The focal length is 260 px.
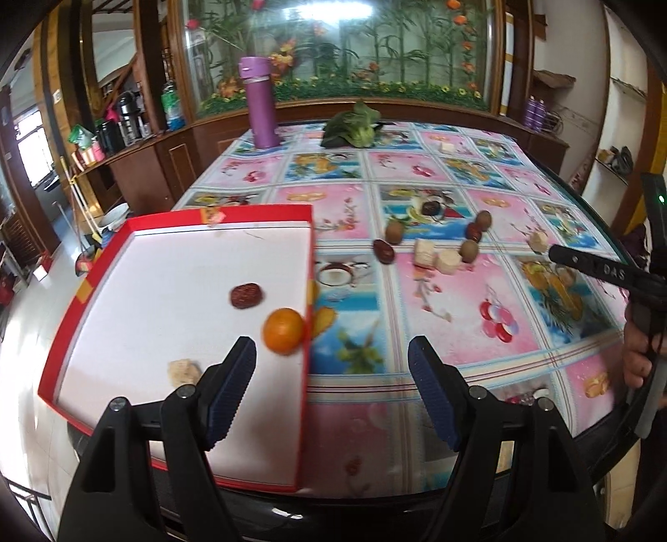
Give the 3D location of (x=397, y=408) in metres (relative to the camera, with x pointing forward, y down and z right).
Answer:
(0.150, 0.089, 0.044)

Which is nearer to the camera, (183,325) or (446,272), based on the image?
(183,325)

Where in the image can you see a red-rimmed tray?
(307, 267)

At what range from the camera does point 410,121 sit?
1178mm

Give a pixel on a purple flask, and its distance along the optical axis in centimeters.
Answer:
[259,109], 45.5 centimeters

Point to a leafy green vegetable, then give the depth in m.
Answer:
[354,129], 0.446 m

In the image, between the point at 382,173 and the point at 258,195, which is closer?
the point at 258,195

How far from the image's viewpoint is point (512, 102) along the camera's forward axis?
3.542 ft

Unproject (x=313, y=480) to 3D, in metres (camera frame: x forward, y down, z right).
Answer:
(0.119, 0.125, -0.011)

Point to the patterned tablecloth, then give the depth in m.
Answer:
(459, 317), 0.197 m

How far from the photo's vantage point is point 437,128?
0.56m

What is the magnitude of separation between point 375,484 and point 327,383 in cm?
7.9

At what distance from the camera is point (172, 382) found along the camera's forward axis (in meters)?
0.14

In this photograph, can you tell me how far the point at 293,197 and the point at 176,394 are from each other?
314 millimetres

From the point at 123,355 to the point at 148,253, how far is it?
0.467ft

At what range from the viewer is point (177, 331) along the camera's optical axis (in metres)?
0.19

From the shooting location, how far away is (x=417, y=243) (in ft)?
0.76

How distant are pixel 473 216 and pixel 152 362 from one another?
396mm

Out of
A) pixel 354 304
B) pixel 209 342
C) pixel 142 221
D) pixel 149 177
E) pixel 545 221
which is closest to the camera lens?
pixel 209 342

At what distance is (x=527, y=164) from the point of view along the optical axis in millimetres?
470

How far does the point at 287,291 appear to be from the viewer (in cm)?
22.2
